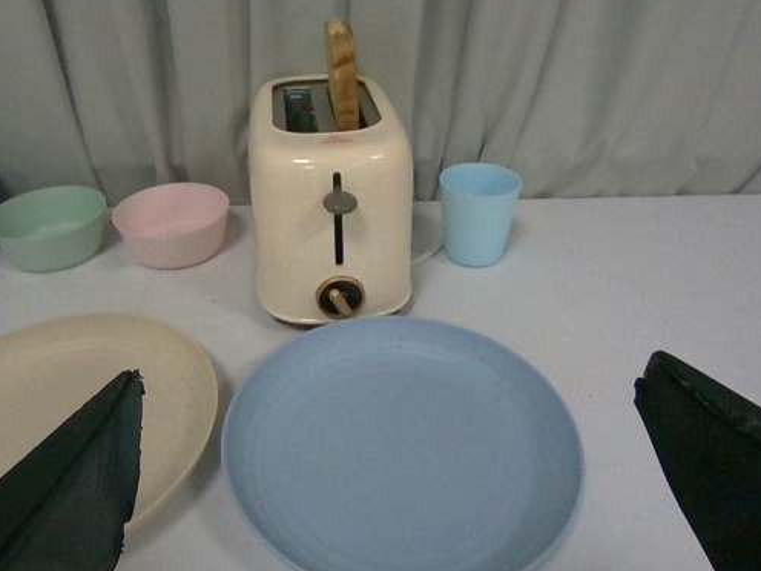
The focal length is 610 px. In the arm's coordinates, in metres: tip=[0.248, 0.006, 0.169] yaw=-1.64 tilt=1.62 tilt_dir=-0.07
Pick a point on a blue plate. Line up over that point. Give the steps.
Blue plate: pixel (401, 450)
Spot straight below the gripper: below the image
Offset right in the image ≈ 0.039 m
Offset up in the image ≈ 0.216 m
Image right, in the arm's axes = (cos(yaw), sin(yaw)) = (cos(-1.64), sin(-1.64)) = (-0.069, -0.998)
Image up, in the arm's axes = (-sin(yaw), cos(yaw)) = (0.998, -0.069)
Move = offset right · image right + offset up · image up = 0.039 · (-0.069, -0.998) + 0.216 · (0.998, -0.069) = (0.213, -0.054) m
New position = tip + move = (0.248, 0.006) + (0.213, -0.054) = (0.461, -0.048) m
Distance to move = √(0.213² + (-0.054)²) = 0.220 m
Lined up already (within 0.02 m)? 0.220 ≥ 0.02, so no
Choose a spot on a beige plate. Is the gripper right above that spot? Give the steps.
Beige plate: pixel (9, 422)
Spot straight below the gripper: below the image
Offset right in the image ≈ -0.236 m
Offset up in the image ≈ 0.243 m
Image right, in the arm's axes = (cos(yaw), sin(yaw)) = (cos(-1.64), sin(-1.64)) = (-0.069, -0.998)
Image up, in the arm's axes = (-sin(yaw), cos(yaw)) = (0.998, -0.069)
Move = offset right · image right + offset up · image up = -0.236 · (-0.069, -0.998) + 0.243 · (0.998, -0.069) = (0.259, 0.219) m
New position = tip + move = (0.248, 0.006) + (0.259, 0.219) = (0.507, 0.225) m
Distance to move = √(0.259² + 0.219²) = 0.339 m
Lined up (within 0.02 m)? 0.339 ≥ 0.02, so no
